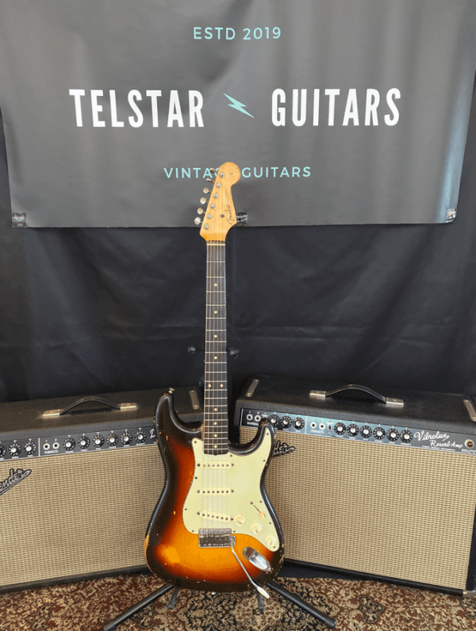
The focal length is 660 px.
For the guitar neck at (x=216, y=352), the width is 0.04m.
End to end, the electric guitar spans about 0.90m.
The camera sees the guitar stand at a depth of 1.49m.
